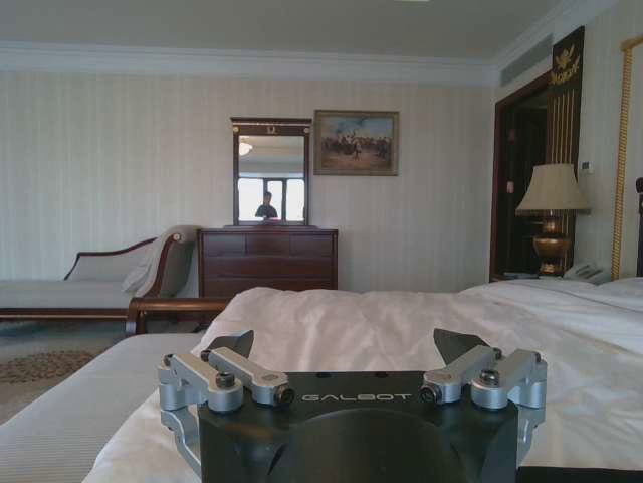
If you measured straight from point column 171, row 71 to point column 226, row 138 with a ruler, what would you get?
approx. 0.77 m
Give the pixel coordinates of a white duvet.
column 402, row 312
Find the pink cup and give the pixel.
no pink cup in view
